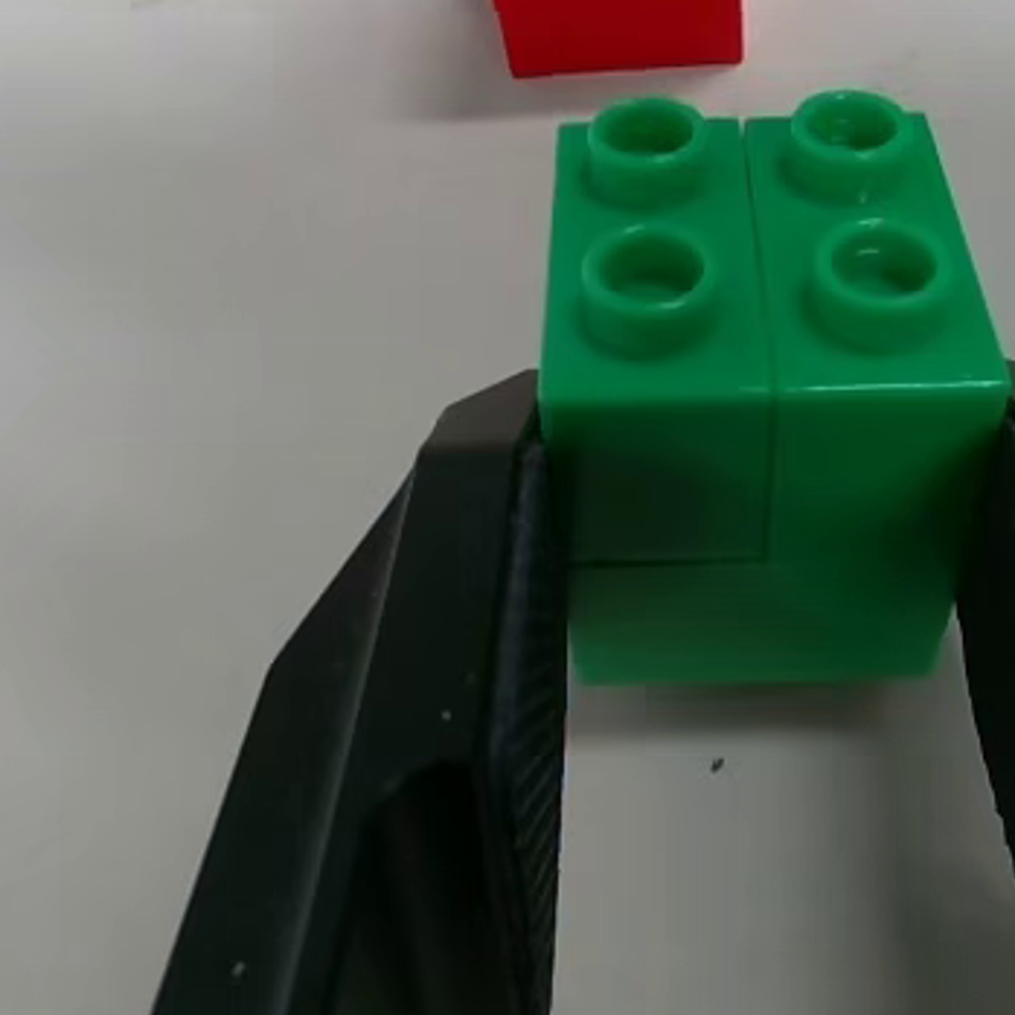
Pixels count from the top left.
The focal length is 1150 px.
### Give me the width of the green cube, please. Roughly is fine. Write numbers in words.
Three centimetres.

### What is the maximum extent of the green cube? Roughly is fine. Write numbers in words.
Five centimetres.

